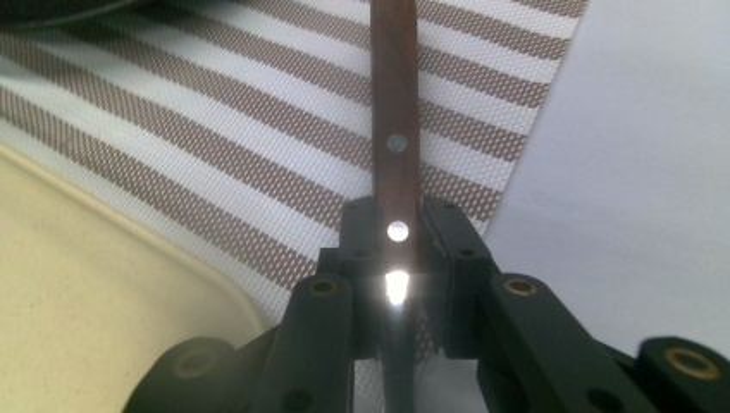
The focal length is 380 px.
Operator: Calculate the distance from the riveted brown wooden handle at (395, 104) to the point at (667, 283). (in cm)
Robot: 8.9 cm
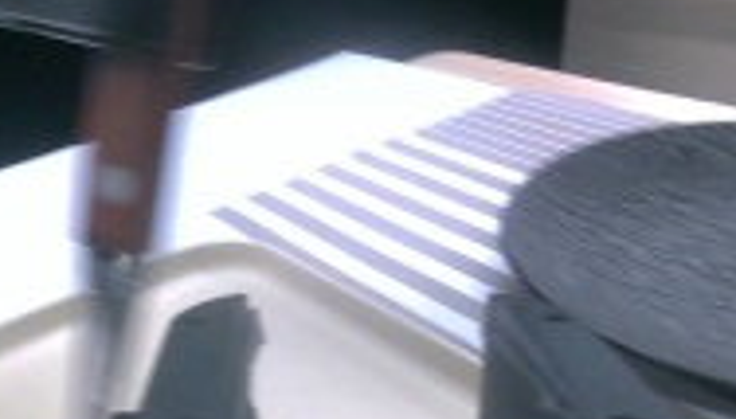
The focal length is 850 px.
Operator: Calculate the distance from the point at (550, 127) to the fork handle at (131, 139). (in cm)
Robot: 37.9 cm
